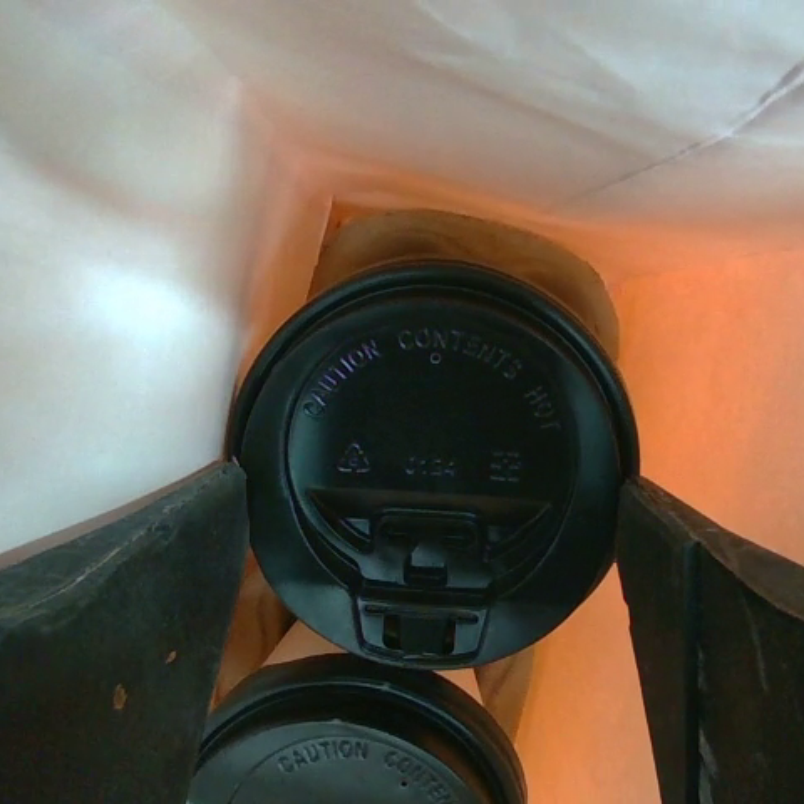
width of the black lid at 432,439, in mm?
About 76 mm
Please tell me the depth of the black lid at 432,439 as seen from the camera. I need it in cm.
About 13.8 cm
